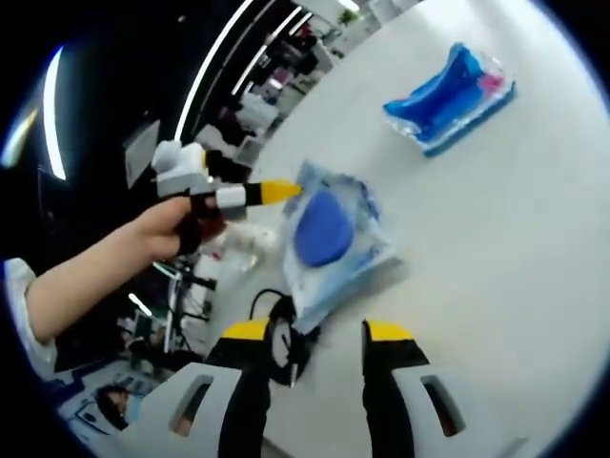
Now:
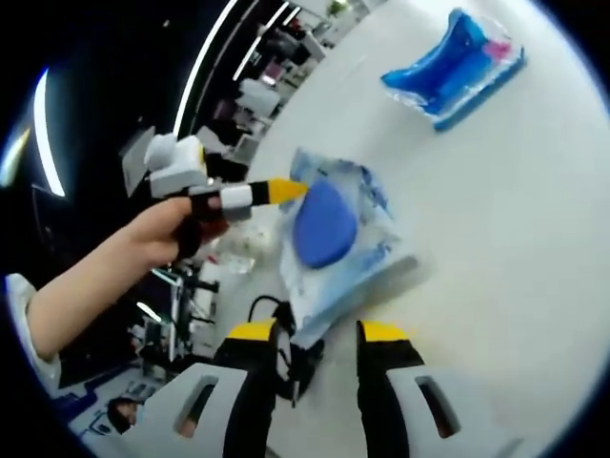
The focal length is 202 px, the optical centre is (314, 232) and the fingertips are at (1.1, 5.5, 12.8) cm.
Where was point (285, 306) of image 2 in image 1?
[286, 300]
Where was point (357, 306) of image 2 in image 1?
[350, 298]
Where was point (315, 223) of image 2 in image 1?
[316, 228]
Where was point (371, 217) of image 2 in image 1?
[365, 226]
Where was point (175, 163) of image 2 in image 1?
[180, 166]
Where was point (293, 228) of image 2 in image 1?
[295, 231]
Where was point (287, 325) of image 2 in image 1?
[288, 316]
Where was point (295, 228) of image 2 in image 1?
[298, 231]
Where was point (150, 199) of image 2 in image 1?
[156, 199]
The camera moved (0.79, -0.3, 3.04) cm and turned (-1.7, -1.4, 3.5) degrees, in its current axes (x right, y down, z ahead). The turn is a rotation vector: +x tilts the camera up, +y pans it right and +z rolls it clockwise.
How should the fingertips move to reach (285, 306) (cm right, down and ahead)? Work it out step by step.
Same point in image 1: (286, 300)
Lens distortion: too large to triangulate
Depth by eye ~ 18.9 cm
Right of the camera ~ -2.9 cm
Down from the camera ~ 7.3 cm
From the fingertips = (right, down, depth) - fingertips = (-2.9, 7.3, 18.9) - (1.1, 5.5, 12.8) = (-4.0, 1.8, 6.1) cm
Would closing now pinch that exact spot? no
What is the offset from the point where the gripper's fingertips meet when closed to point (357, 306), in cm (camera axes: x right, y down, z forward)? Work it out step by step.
Same point in image 1: (350, 298)
Lens distortion: small
Without the rotation = (350, 298) rotated by (1.7, 1.4, -3.5) degrees = (359, 289)
Disparity in y = 289 - 306 = -17 px
Pixels from centre = 289 - 232 = 57 px
Depth = (focal length * move down - pixels from centre * move ahead) / disparity = (202 * (-0.3) - 57 * 3.04) / (-17) = (-60.6 - 173.28) / (-17) = -233.88 / (-17) = 13.8 cm
Right of the camera ~ 3.1 cm
Down from the camera ~ 5.4 cm
From the fingertips = (right, down, depth) - fingertips = (3.1, 5.4, 13.8) - (1.1, 5.5, 12.8) = (2.0, -0.1, 1.0) cm
Would closing now pinch that exact spot? maybe
